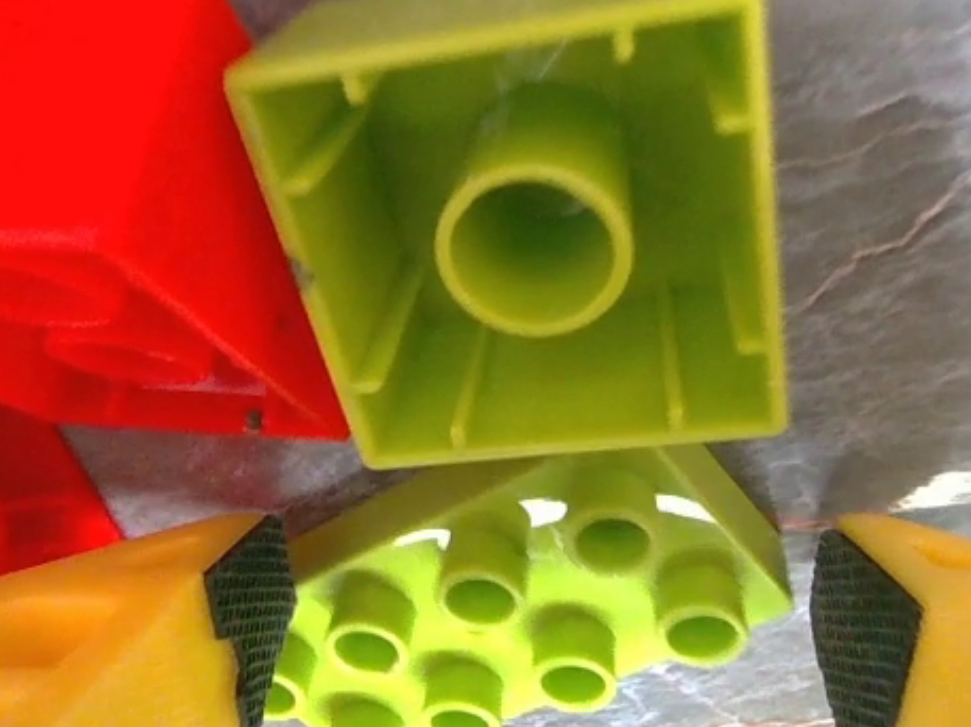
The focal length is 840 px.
If the photo were flipped upside down, which of the hollow square yellow-green brick near x=527, y=220 or the studded yellow-green plastic brick near x=527, y=592 would end up nearer the top edge?
=> The studded yellow-green plastic brick.
Rotating the picture 90 degrees counterclockwise, which would sit farther left, the studded yellow-green plastic brick near x=527, y=592 or the glossy red brick near x=60, y=198?
=> The glossy red brick.
If the true camera distance of the glossy red brick near x=60, y=198 were mistakenly recorded as the distance of the hollow square yellow-green brick near x=527, y=220, would the recorded value for the hollow square yellow-green brick near x=527, y=220 be too low or too high?
=> Too low.
If the glossy red brick near x=60, y=198 slides right in the image, does the sideways gap between it and the hollow square yellow-green brick near x=527, y=220 get smaller?
=> Yes.
If motion from the hollow square yellow-green brick near x=527, y=220's position to the glossy red brick near x=60, y=198's position continued one more equal step, would it end up to the right or left of the glossy red brick near x=60, y=198?
=> Left.
Dragging both straight at the camera, does the glossy red brick near x=60, y=198 reach it after the hollow square yellow-green brick near x=527, y=220?
=> No.
